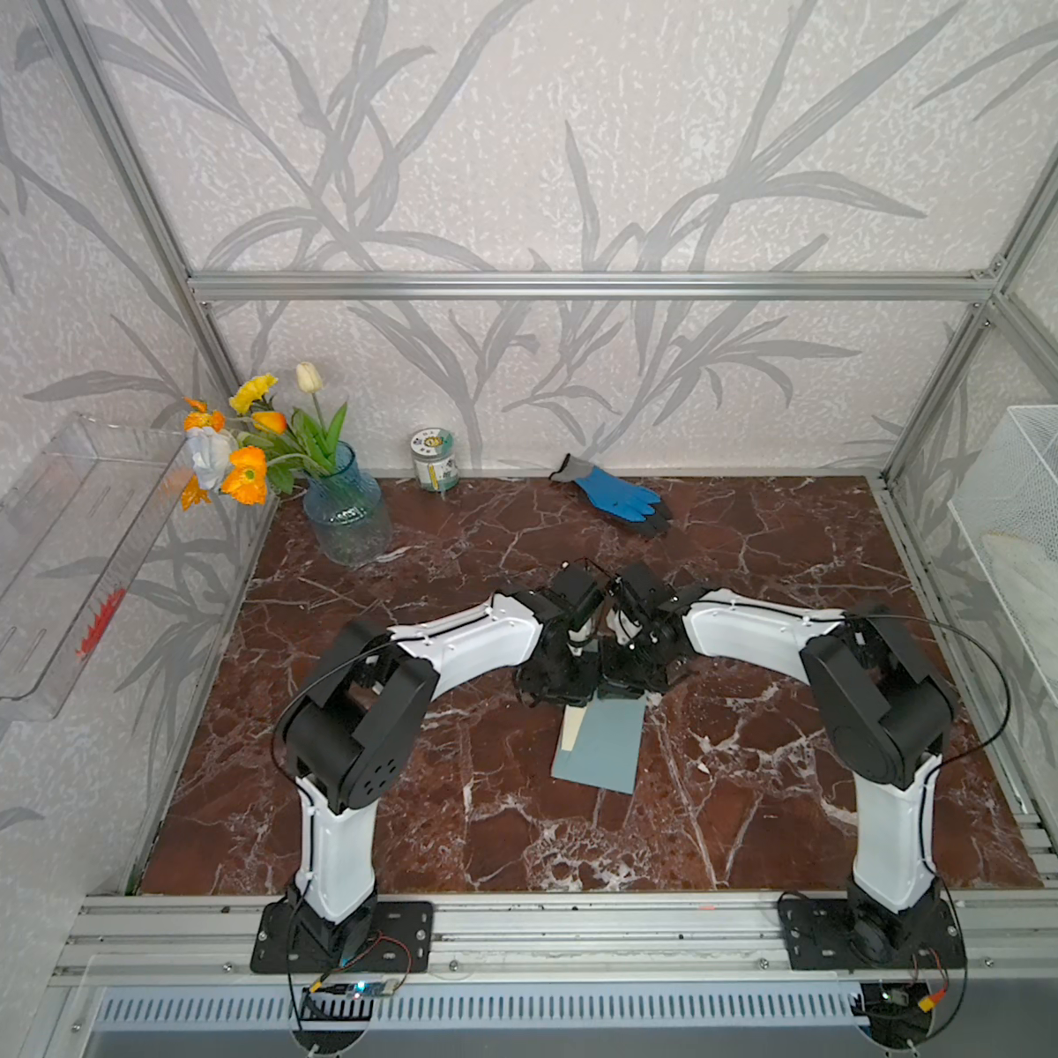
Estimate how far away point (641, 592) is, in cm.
79.8
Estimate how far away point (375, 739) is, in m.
0.49
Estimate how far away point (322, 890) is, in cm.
60.9
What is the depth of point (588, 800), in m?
0.86
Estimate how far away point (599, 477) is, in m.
1.22
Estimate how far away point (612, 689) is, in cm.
86.2
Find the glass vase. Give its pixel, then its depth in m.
(345, 508), 1.018 m
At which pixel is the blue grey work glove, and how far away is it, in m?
(607, 492), 1.176 m
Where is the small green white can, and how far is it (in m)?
(435, 465), 1.158 m
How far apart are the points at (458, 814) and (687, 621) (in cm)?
40.7
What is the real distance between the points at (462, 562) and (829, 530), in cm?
65.0
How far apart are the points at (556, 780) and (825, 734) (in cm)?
42.0
